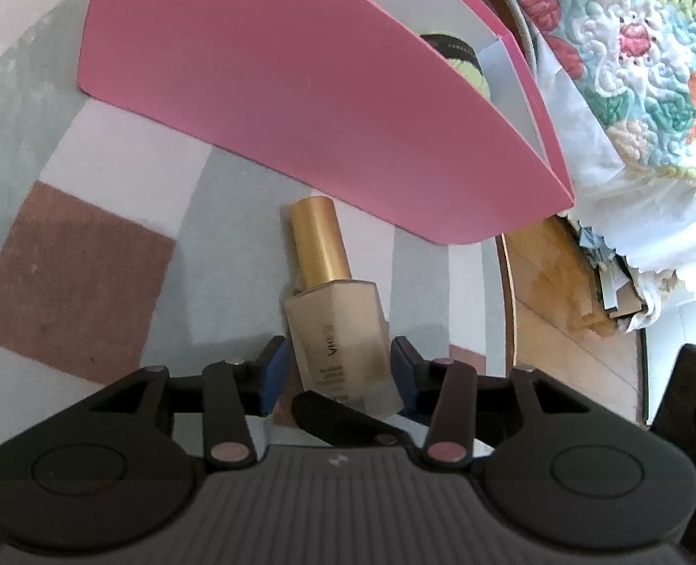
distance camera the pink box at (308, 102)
14.3 cm
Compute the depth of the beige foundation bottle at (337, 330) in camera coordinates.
14.5 cm
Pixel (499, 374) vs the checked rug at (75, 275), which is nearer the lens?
The checked rug at (75, 275)
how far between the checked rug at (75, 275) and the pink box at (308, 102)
11.9 cm
